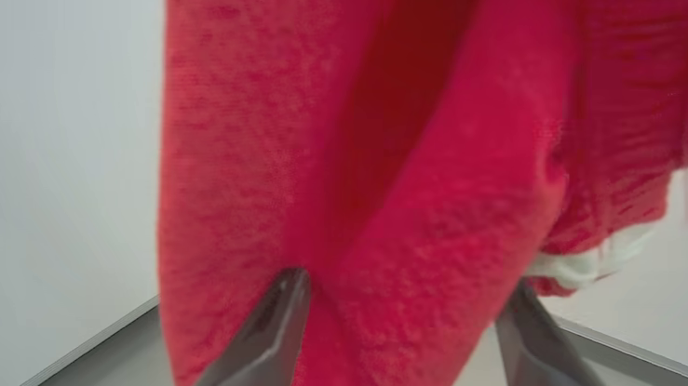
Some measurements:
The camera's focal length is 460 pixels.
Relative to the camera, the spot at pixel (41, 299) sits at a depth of 24 in.
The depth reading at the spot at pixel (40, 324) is 25 in.
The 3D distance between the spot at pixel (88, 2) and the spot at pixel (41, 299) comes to 15 in.
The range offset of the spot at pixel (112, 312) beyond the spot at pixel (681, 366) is 5 in.
